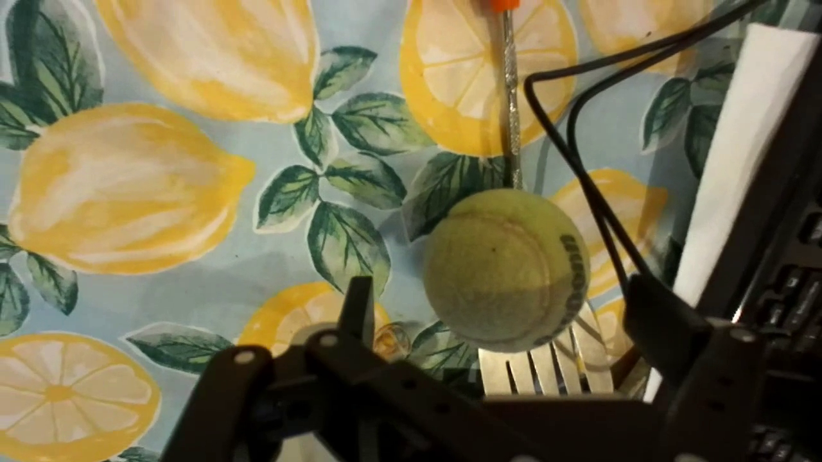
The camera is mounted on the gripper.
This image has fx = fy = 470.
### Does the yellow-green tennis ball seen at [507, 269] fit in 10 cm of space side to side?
Yes.

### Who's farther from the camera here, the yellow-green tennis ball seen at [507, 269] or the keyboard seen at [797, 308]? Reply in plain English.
Between the yellow-green tennis ball seen at [507, 269] and the keyboard seen at [797, 308], the greater distance from the camera belongs to the keyboard.

